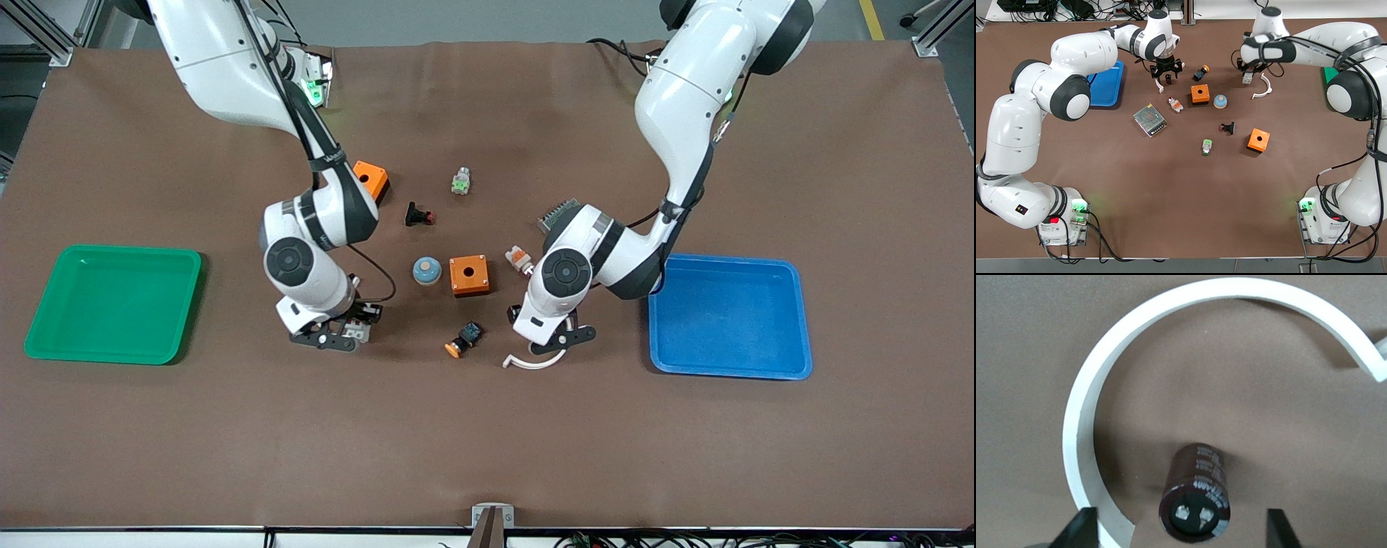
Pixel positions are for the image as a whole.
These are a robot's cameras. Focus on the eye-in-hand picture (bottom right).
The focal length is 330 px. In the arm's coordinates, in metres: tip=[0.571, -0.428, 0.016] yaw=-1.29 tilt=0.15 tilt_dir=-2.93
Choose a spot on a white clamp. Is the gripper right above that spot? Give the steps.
White clamp: pixel (1184, 297)
Where the gripper would land: (1185, 505)
Error right in the picture: about 0.005 m
Error up in the picture: about 0.111 m
Picture right, in the arm's axes = (cos(yaw), sin(yaw)) = (cos(-1.29), sin(-1.29)) = (0.277, -0.961)
Picture up, in the arm's axes = (-sin(yaw), cos(yaw)) = (0.961, 0.277)
Move = error right * picture right + error up * picture up = 0.005 * (0.277, -0.961) + 0.111 * (0.961, 0.277) = (0.108, 0.026) m
Goal = tip + move = (0.571, -0.428) + (0.108, 0.026) = (0.679, -0.402) m
Distance to move = sqrt(0.108^2 + 0.026^2) = 0.111 m
Lined up (within 0.02 m)? 0.111 >= 0.02, so no
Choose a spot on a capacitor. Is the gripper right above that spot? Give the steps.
Capacitor: pixel (1197, 494)
Where the gripper would land: (1185, 505)
Error right in the picture: about 0.009 m
Error up in the picture: about 0.032 m
Picture right, in the arm's axes = (cos(yaw), sin(yaw)) = (cos(-1.29), sin(-1.29)) = (0.277, -0.961)
Picture up, in the arm's axes = (-sin(yaw), cos(yaw)) = (0.961, 0.277)
Move = error right * picture right + error up * picture up = 0.009 * (0.277, -0.961) + 0.032 * (0.961, 0.277) = (0.033, 0.000) m
Goal = tip + move = (0.571, -0.428) + (0.033, 0.000) = (0.604, -0.428) m
Distance to move = sqrt(0.033^2 + 0.000^2) = 0.033 m
Lined up (within 0.02 m)? 0.033 >= 0.02, so no
